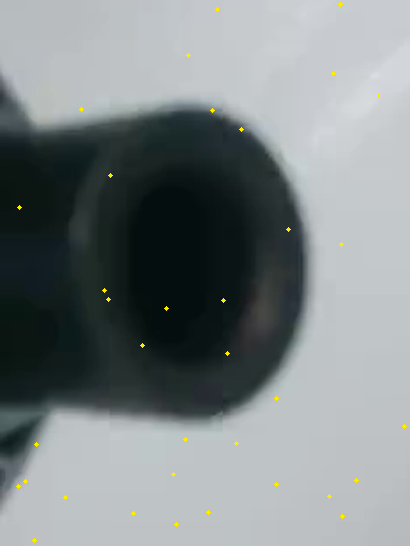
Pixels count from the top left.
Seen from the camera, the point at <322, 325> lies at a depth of 0.25 m.
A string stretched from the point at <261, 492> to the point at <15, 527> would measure 0.07 m.
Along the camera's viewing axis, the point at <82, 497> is 0.22 m out.
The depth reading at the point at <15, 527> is 0.21 m.
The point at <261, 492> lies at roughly 0.23 m from the camera.
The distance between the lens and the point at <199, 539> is 0.23 m.
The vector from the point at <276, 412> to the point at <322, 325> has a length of 0.03 m.
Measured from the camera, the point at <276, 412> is 0.24 m away.
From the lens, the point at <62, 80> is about 0.23 m away.
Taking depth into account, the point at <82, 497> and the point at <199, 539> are 0.04 m apart.
